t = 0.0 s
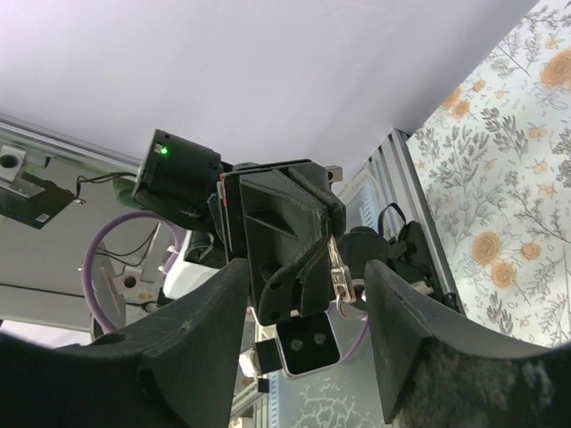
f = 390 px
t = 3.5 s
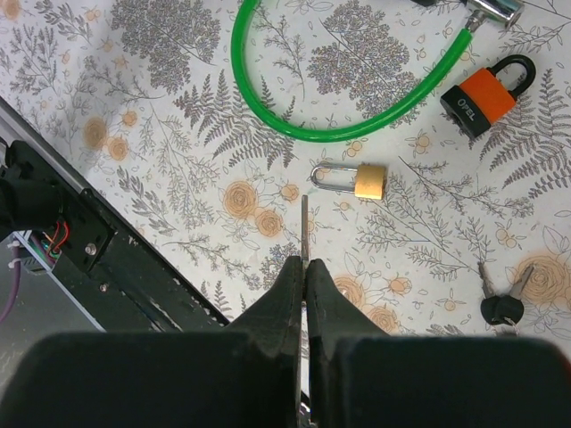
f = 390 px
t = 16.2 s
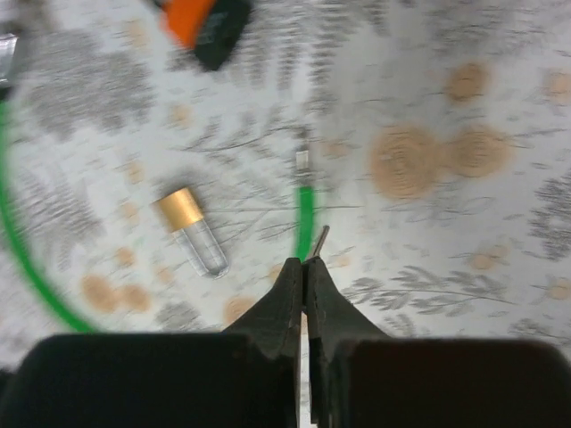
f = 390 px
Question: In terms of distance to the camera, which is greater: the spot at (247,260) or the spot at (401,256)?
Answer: I'd go with the spot at (247,260).

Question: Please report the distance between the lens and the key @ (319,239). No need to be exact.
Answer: Its depth is about 26 cm.

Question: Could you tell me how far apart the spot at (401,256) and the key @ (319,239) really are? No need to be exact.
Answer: roughly 6 cm

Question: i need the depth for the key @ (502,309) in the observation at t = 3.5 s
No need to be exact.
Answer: Approximately 31 cm.

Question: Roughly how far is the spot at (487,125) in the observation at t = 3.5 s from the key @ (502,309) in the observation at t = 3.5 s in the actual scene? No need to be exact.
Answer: Estimated: 15 cm.

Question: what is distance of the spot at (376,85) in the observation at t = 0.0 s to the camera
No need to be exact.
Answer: The camera is 62 cm from the spot at (376,85) in the observation at t = 0.0 s.

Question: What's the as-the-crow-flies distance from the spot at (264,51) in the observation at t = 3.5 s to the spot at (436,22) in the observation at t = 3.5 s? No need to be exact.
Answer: Roughly 17 cm.

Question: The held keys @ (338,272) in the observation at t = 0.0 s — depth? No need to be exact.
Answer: The camera is 24 cm from the held keys @ (338,272) in the observation at t = 0.0 s.

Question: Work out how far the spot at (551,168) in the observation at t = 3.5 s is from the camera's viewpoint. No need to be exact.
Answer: Maybe 30 cm.

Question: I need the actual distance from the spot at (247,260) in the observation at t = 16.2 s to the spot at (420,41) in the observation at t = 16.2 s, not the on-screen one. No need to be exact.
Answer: Roughly 18 cm in a straight line.

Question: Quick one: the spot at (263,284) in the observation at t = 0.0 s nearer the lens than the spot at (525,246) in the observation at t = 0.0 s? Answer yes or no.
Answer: Yes

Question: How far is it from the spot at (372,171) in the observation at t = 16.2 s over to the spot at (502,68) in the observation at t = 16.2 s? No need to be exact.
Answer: It comes to 9 cm.

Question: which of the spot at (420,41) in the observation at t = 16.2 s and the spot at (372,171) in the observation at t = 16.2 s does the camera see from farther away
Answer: The more distant is the spot at (372,171) in the observation at t = 16.2 s.

